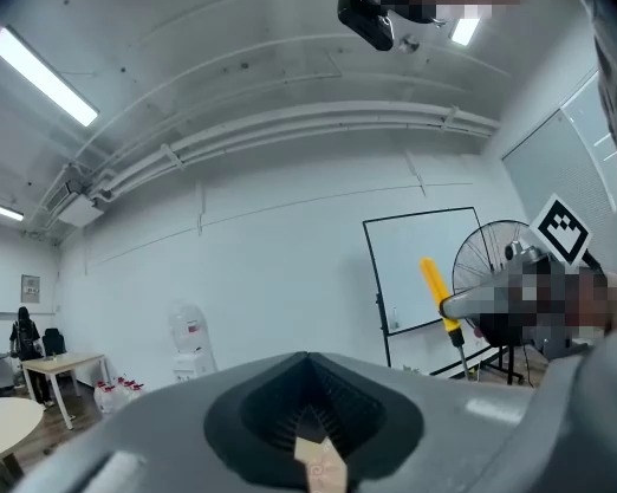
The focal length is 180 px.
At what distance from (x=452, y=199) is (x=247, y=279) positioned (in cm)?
230.3

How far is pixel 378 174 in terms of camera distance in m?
1.760

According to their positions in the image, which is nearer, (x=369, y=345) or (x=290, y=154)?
(x=369, y=345)

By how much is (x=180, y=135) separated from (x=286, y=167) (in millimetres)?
1264

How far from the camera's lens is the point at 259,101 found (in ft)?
4.661

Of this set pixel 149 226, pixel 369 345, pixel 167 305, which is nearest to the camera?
pixel 369 345

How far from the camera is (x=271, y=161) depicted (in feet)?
6.074

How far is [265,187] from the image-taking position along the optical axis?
5.799 ft

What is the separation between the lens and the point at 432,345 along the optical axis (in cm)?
129.8

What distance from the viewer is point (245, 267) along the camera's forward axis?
156.9 centimetres

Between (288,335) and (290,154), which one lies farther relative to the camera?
(290,154)

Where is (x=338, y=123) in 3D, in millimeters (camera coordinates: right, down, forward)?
(279, -1139, 1481)

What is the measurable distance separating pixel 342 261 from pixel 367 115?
1.378 m

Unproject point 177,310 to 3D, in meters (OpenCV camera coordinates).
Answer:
(-1.141, 0.538, 1.274)

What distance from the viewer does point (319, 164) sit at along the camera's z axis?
181.2 centimetres

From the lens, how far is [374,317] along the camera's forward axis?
1416 mm

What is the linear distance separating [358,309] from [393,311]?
0.350m

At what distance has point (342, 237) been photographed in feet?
5.255

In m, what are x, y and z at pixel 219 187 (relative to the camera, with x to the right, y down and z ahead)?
(-0.972, -0.665, 1.802)

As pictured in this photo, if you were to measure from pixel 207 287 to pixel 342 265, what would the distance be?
1.288m

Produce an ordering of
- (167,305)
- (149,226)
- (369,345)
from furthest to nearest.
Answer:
(149,226) > (167,305) > (369,345)

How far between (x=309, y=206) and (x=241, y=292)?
102.3 centimetres

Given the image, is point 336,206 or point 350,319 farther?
point 336,206
